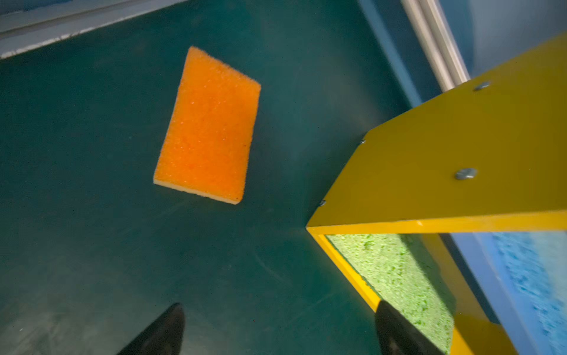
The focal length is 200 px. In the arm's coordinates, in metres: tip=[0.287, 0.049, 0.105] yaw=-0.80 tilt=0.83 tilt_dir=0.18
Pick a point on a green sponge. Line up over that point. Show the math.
Green sponge: at (392, 261)
Going straight down, the gripper lands at: (219, 278)
Error right in the picture ≈ 0.209 m
Error up in the picture ≈ 0.003 m
Picture right, in the arm's axes = (cos(yaw), sin(yaw)) = (cos(-0.80), sin(-0.80)) = (0.697, -0.717)
Picture up, in the arm's axes = (-sin(yaw), cos(yaw)) = (0.717, 0.697)
Move = error right × picture right + error up × picture up = 0.209 × (0.697, -0.717) + 0.003 × (0.717, 0.697) = (0.148, -0.148) m
New position = tip + move = (0.287, 0.049) + (0.148, -0.148) = (0.435, -0.099) m
Distance to move = √(0.148² + (-0.148)²) = 0.209 m
Lined up to begin with (within 0.02 m)? 0.209 ≥ 0.02, so no
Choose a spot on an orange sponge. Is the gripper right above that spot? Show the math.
Orange sponge: at (205, 149)
Going straight down, the gripper lands at: (219, 278)
Error right in the picture ≈ -0.023 m
Error up in the picture ≈ 0.100 m
Picture right, in the arm's axes = (cos(yaw), sin(yaw)) = (cos(-0.80), sin(-0.80)) = (0.697, -0.717)
Picture up, in the arm's axes = (-sin(yaw), cos(yaw)) = (0.717, 0.697)
Move = error right × picture right + error up × picture up = -0.023 × (0.697, -0.717) + 0.100 × (0.717, 0.697) = (0.056, 0.086) m
New position = tip + move = (0.287, 0.049) + (0.056, 0.086) = (0.343, 0.135) m
Distance to move = √(0.056² + 0.086²) = 0.103 m
Lined up (within 0.02 m)? 0.103 ≥ 0.02, so no
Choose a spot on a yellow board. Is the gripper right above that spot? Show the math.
Yellow board: at (497, 130)
Going straight down, the gripper lands at: (219, 278)
Error right in the picture ≈ 0.148 m
Error up in the picture ≈ 0.101 m
Picture right, in the arm's axes = (cos(yaw), sin(yaw)) = (cos(-0.80), sin(-0.80)) = (0.697, -0.717)
Picture up, in the arm's axes = (-sin(yaw), cos(yaw)) = (0.717, 0.697)
Move = error right × picture right + error up × picture up = 0.148 × (0.697, -0.717) + 0.101 × (0.717, 0.697) = (0.176, -0.036) m
New position = tip + move = (0.287, 0.049) + (0.176, -0.036) = (0.463, 0.013) m
Distance to move = √(0.176² + (-0.036)²) = 0.180 m
Lined up (within 0.02 m)? 0.180 ≥ 0.02, so no
